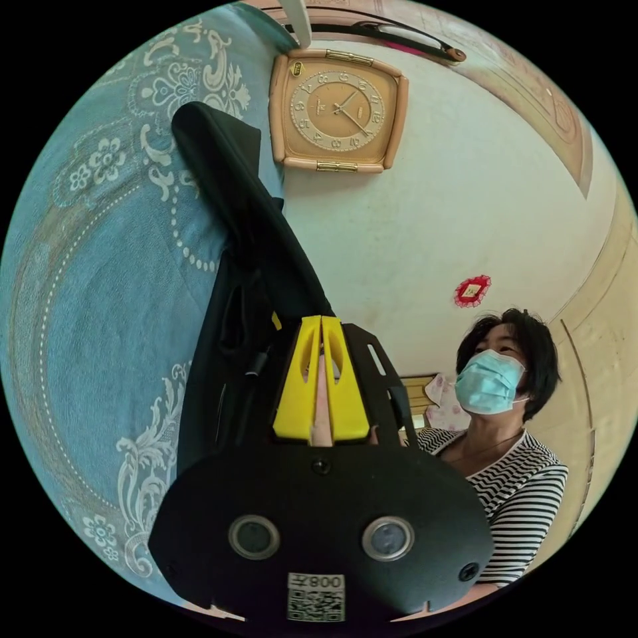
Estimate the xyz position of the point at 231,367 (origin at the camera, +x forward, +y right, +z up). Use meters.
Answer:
(0.206, -0.109, -0.051)

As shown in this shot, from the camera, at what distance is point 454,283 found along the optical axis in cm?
73.9

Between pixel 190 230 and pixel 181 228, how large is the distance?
14 millimetres

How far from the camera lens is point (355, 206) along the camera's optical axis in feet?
1.645

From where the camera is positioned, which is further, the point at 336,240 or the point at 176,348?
the point at 336,240

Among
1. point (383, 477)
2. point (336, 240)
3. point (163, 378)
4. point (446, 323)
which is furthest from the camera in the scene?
point (446, 323)

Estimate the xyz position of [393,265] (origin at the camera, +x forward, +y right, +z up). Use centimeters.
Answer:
(68.7, 27.8, 23.0)

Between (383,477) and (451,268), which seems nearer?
(383,477)

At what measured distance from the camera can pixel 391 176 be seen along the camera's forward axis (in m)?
0.412

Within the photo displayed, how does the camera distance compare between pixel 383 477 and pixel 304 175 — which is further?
pixel 304 175

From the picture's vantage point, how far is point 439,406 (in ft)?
5.087

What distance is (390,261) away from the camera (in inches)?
26.40

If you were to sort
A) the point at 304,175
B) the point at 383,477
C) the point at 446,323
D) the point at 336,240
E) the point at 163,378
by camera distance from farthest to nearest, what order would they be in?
the point at 446,323 → the point at 336,240 → the point at 304,175 → the point at 163,378 → the point at 383,477

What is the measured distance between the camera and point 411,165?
1.235 feet

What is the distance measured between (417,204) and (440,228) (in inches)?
5.33

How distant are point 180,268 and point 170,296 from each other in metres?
0.026

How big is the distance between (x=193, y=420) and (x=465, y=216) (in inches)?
33.36

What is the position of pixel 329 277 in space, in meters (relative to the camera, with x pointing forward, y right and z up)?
(0.751, 0.029, 0.191)

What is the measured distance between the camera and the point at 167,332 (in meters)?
0.125

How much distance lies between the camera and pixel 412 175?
0.400 meters

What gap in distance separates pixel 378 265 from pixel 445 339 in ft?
2.802

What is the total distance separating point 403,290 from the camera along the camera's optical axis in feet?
2.608

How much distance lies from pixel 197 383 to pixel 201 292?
93 mm
